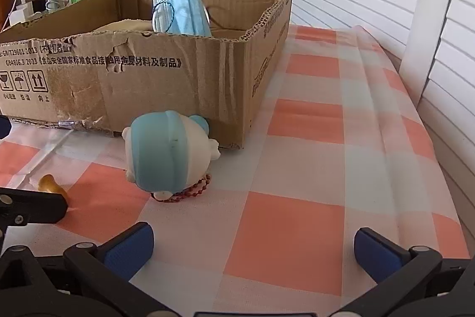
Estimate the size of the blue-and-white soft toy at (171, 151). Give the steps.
Actual size ≈ 4.7 cm
Endpoints: (167, 110), (176, 195)
Apparent size = √((176 - 167)² + (195 - 110)²) = 85 px
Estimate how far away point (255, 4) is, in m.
0.36
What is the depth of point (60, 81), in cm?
19.1
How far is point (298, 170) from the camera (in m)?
0.19
